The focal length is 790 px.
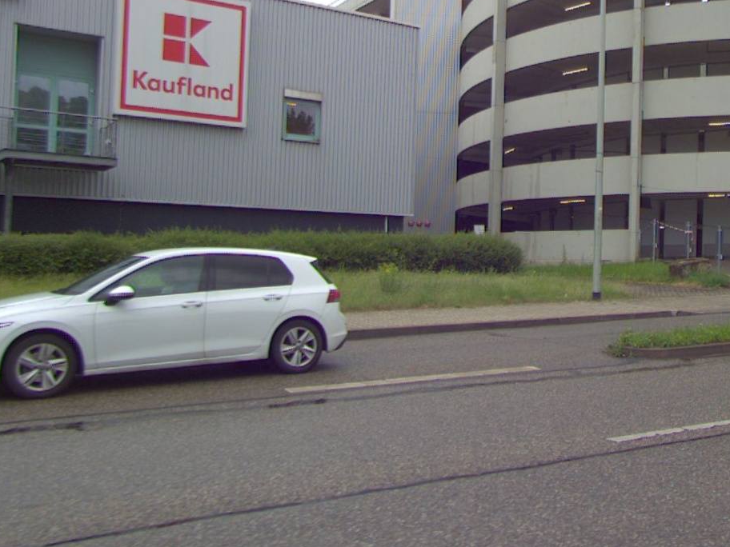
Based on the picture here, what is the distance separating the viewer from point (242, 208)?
89.5 ft

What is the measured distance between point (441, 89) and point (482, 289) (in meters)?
27.5

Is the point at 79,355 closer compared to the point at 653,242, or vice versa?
the point at 79,355

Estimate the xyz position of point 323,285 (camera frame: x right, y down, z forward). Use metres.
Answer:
(-0.46, 0.13, 9.69)

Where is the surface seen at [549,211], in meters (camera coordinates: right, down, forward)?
(9.52, -3.05, 39.57)

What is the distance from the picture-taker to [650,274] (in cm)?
2489

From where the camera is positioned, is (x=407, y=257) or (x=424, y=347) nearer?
(x=424, y=347)

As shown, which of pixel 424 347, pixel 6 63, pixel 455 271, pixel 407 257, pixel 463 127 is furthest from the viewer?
pixel 463 127

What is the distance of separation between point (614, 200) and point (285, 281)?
94.6 ft

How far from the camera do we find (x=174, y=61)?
83.7 feet

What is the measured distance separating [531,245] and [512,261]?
11539 mm

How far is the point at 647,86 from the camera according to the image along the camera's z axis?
29889mm

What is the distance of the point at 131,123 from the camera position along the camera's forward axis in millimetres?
25432

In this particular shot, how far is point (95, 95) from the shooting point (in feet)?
81.8

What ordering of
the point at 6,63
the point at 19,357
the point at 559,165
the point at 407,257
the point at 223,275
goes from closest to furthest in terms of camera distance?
1. the point at 19,357
2. the point at 223,275
3. the point at 407,257
4. the point at 6,63
5. the point at 559,165

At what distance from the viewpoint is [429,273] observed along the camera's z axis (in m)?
18.5

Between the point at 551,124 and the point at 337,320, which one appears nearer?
the point at 337,320

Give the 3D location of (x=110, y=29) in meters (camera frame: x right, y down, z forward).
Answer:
(-7.64, -7.17, 25.01)

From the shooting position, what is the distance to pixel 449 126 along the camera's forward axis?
42.5 metres

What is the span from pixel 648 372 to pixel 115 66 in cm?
2067

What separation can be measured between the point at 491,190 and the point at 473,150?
755cm

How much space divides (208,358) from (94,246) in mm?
9277

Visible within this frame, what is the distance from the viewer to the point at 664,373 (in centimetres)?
853
